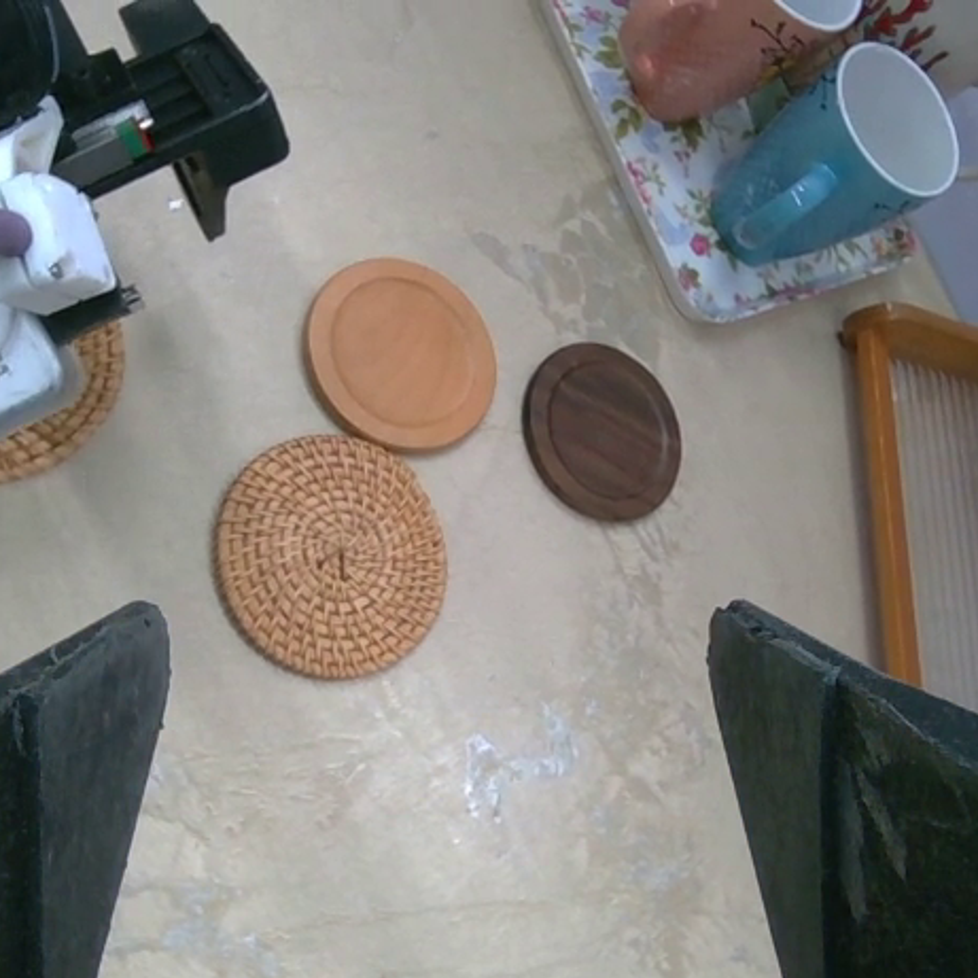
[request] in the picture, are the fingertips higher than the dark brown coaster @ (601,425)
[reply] no
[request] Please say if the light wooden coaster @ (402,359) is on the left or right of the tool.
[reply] left
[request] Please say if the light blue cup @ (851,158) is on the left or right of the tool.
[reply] right
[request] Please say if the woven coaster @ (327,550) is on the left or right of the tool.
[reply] left
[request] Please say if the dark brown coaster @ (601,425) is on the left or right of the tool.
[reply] right
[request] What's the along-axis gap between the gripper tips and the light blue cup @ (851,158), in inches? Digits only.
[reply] 12.3
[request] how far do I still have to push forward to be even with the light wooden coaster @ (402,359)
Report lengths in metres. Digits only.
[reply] 0.228
